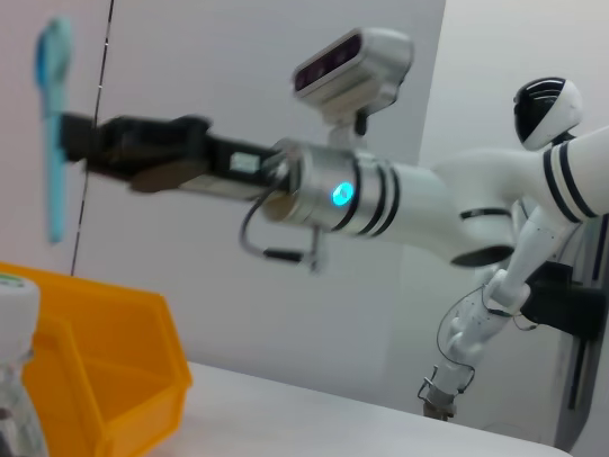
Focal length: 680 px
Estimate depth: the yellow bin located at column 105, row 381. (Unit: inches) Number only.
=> 20.5
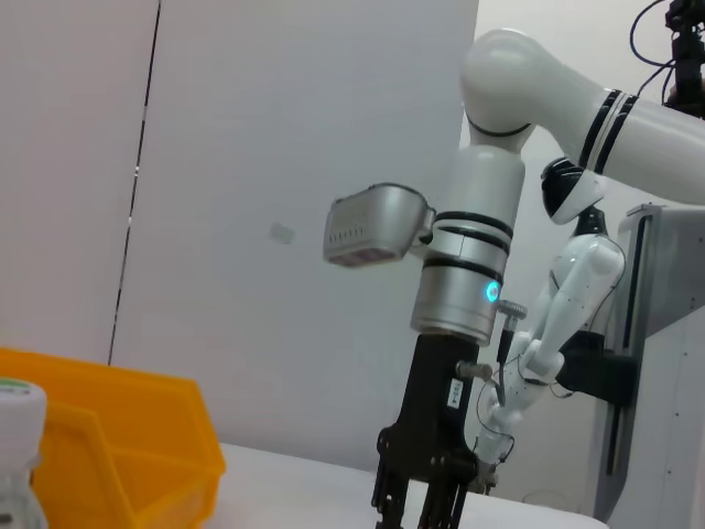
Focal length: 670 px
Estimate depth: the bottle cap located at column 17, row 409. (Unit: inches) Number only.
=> 6.8
